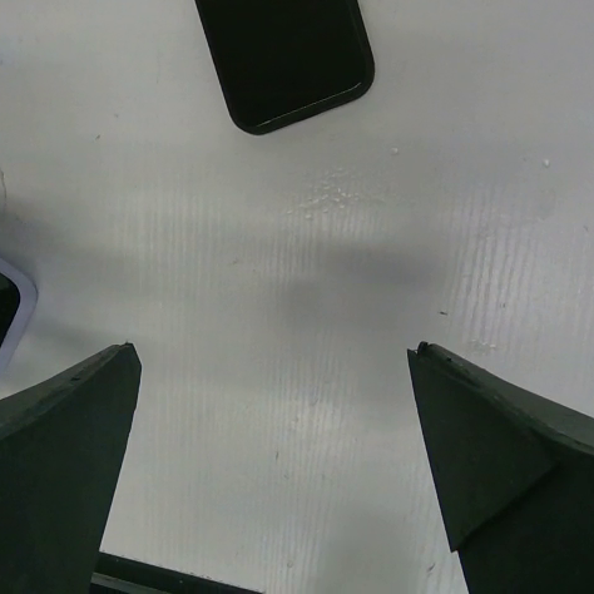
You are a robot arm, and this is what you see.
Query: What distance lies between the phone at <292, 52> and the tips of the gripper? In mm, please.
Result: roughly 164 millimetres
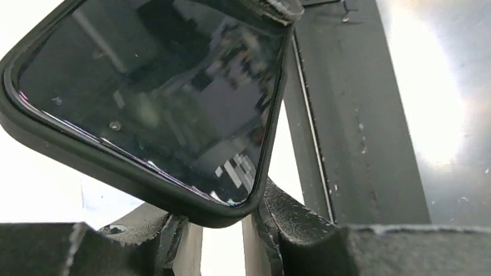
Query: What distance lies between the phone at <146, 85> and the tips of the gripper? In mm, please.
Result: roughly 67 millimetres
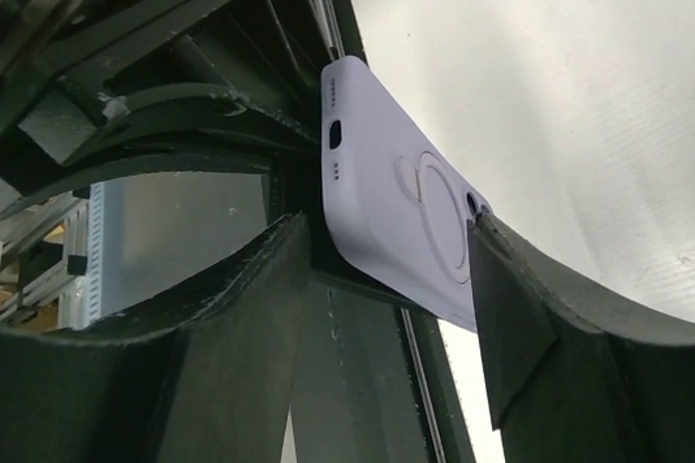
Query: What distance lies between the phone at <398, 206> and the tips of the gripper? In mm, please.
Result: roughly 17 millimetres
